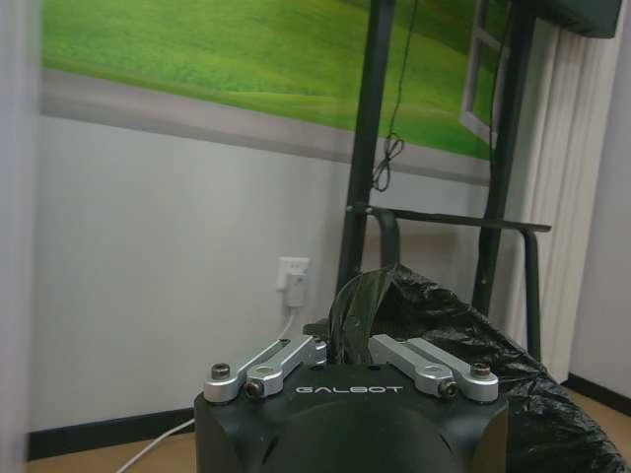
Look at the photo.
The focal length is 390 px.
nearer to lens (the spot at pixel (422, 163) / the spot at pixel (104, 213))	spot at pixel (104, 213)
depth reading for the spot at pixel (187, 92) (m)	0.831
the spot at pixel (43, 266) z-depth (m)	0.756
